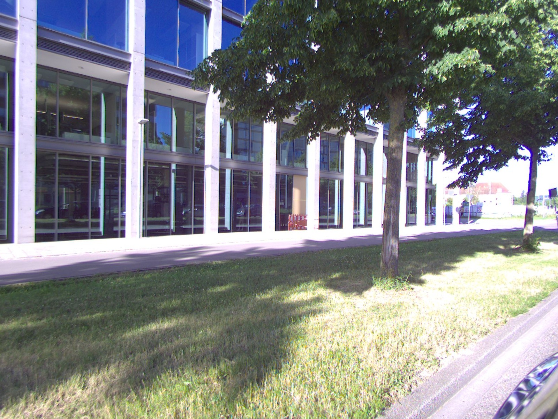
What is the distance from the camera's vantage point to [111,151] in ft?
48.1

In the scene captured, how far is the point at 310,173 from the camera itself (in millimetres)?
21528

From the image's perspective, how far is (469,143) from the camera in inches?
540

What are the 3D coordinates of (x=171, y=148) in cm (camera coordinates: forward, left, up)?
(1676, 532, 292)

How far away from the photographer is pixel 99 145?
14301 millimetres

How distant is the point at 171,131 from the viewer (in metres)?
16.7

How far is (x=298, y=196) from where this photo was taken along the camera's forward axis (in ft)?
76.2

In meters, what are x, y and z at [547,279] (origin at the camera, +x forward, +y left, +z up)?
(7.20, -5.28, -1.33)

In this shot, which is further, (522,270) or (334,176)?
(334,176)

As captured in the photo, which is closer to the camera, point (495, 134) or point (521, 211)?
point (495, 134)

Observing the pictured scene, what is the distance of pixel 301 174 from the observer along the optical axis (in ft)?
76.6

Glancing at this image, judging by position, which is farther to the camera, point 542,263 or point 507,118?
point 507,118

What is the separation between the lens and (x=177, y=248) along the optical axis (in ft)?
36.1

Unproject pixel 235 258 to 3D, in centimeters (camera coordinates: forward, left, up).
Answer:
(973, 125, -134)

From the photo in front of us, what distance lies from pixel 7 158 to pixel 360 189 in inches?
905

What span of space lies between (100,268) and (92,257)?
171 centimetres

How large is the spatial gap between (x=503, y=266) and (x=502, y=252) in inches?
153

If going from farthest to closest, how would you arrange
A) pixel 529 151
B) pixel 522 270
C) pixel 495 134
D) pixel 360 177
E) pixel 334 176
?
pixel 360 177 > pixel 334 176 > pixel 529 151 > pixel 495 134 > pixel 522 270

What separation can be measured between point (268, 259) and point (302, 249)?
2.38m

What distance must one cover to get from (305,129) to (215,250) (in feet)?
16.2

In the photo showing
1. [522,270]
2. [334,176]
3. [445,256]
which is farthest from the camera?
[334,176]

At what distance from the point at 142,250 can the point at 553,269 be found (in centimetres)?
1069

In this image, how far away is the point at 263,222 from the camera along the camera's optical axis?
62.4 ft
